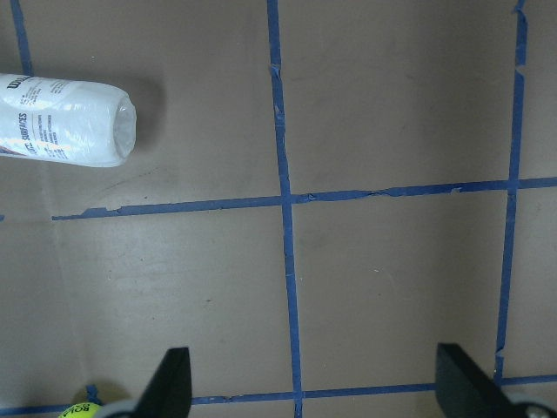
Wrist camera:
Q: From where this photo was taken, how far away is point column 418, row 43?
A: about 38.7 cm
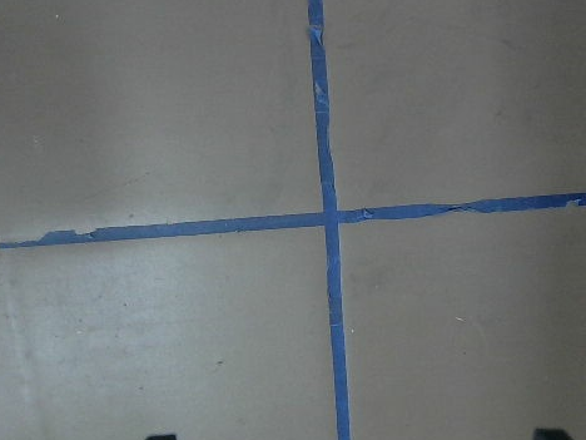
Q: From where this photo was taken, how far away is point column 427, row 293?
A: about 43.9 cm
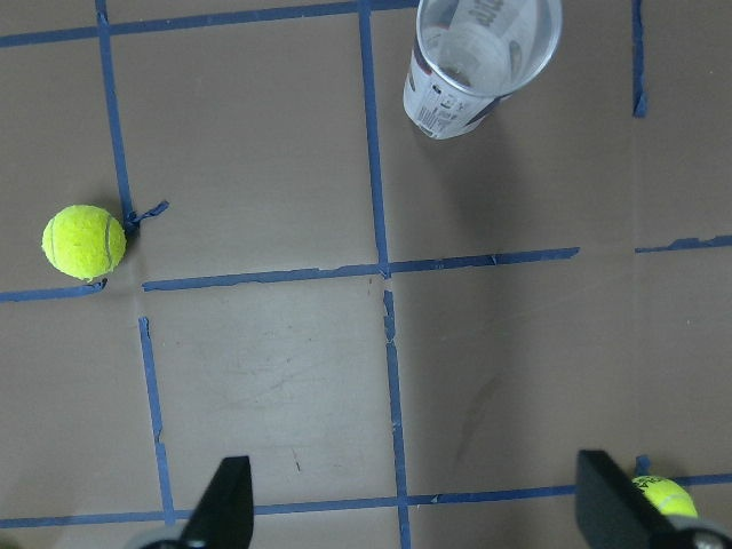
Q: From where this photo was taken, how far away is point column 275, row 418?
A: about 52.9 cm
